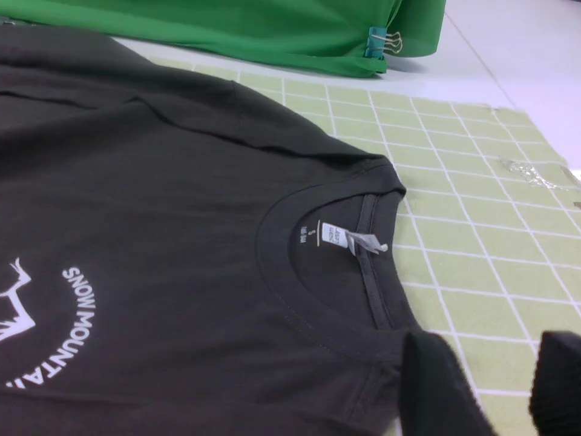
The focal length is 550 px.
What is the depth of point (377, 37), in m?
0.628
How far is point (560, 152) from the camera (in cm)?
52.9
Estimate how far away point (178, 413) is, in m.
0.246
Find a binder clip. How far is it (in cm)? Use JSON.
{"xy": [384, 43], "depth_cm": 63.2}
